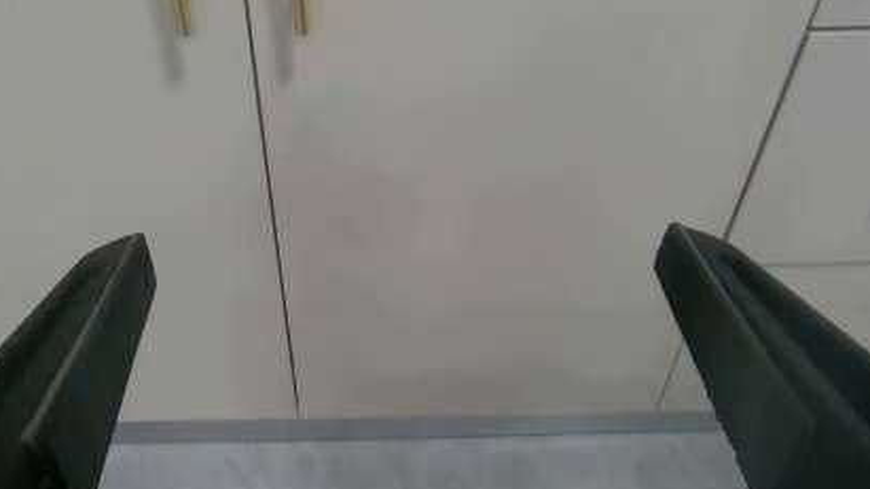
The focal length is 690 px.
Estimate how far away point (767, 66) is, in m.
0.510
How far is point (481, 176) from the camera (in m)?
0.566
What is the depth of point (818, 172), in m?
0.572
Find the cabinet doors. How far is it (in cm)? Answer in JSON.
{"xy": [424, 149], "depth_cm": 54.8}
